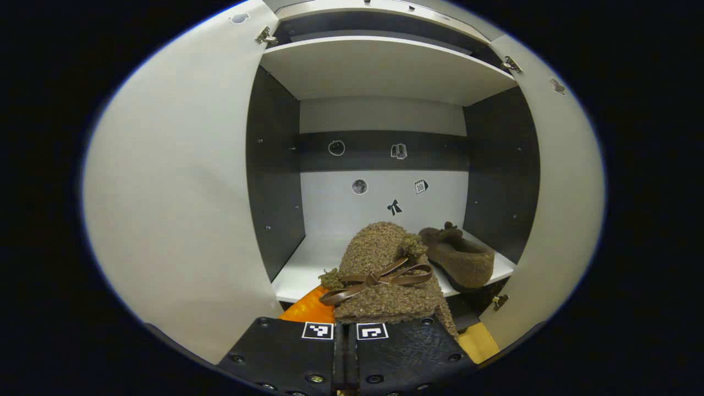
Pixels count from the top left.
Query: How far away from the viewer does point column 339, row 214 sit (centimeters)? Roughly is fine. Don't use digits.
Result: Forty-nine centimetres.
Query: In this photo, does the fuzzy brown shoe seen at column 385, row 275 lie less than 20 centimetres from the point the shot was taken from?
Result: Yes.
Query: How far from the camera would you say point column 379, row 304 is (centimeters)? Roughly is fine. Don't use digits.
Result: Eight centimetres.
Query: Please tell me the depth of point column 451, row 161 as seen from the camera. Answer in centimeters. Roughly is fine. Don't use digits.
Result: Forty-five centimetres.
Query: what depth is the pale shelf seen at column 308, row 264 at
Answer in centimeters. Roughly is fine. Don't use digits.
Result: Thirty-five centimetres.
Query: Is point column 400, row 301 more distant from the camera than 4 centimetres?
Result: Yes.
